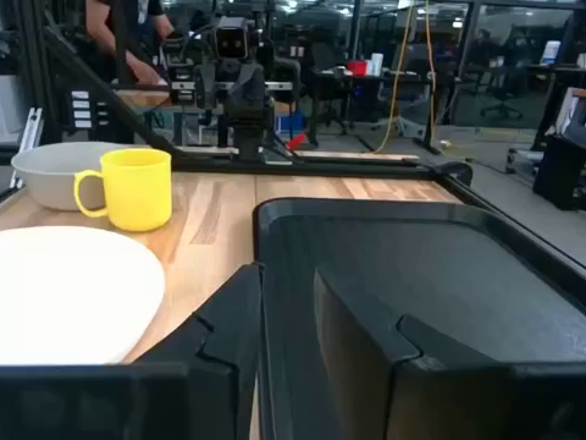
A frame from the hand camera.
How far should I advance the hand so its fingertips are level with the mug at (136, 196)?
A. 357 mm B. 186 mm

A.

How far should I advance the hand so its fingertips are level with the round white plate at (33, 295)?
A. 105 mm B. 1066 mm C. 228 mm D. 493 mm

C.

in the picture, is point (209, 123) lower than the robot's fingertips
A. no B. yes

A.

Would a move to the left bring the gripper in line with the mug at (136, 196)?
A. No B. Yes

B.

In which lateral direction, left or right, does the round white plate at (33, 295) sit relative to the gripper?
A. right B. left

B.

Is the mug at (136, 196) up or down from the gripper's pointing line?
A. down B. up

A.

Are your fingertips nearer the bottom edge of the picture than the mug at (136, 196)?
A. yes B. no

A.

